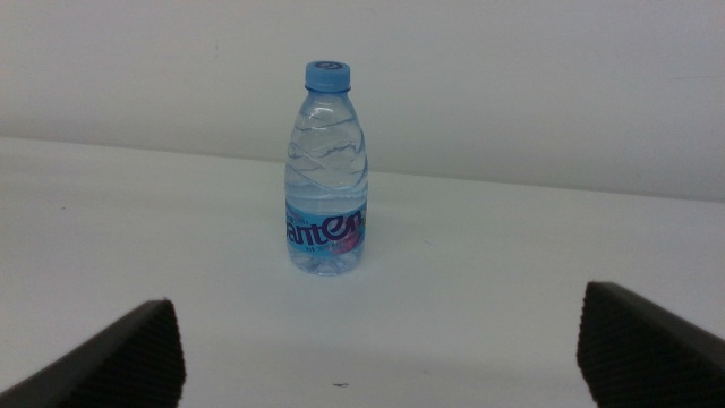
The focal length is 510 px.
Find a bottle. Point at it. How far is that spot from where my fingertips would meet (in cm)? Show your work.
Where the fingertips would meet: pixel (386, 344), depth ≈ 11.9 cm
Bottle: pixel (325, 170), depth ≈ 35.8 cm
Forward = object depth − fingertip depth = 35.8 − 11.9 = 23.9 cm
Right of the fingertips ≈ -2.7 cm
Down from the fingertips ≈ -5.7 cm
Distance = √(forward² + right² + down²) = √(23.9² + (-2.7)² + (-5.7)²) = 24.7 cm
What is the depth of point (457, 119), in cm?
60.3
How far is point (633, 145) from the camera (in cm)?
60.5
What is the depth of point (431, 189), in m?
0.561
